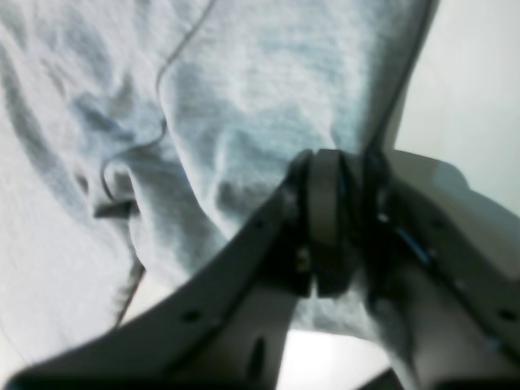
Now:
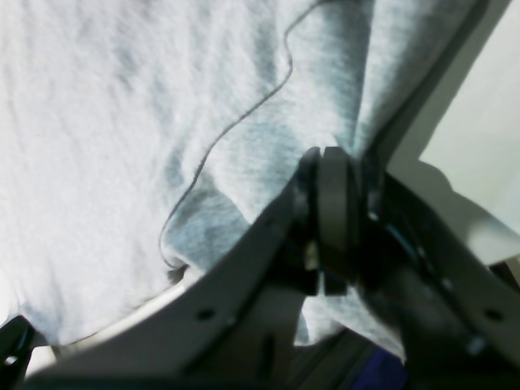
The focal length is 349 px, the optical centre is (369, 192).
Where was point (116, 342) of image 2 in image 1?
on the gripper
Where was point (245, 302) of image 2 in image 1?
on the gripper
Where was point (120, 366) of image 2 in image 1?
on the gripper
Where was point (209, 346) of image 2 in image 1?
on the gripper
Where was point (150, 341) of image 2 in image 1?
on the gripper
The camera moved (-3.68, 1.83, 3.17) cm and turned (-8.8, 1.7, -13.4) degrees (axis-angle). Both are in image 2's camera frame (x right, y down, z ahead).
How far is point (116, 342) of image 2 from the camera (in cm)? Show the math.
Same point in image 1: it moves with the camera, so can't triangulate
Depth by eye ≈ 5.1 cm
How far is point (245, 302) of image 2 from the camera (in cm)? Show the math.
Same point in image 1: it moves with the camera, so can't triangulate
Depth by eye ≈ 6.2 cm
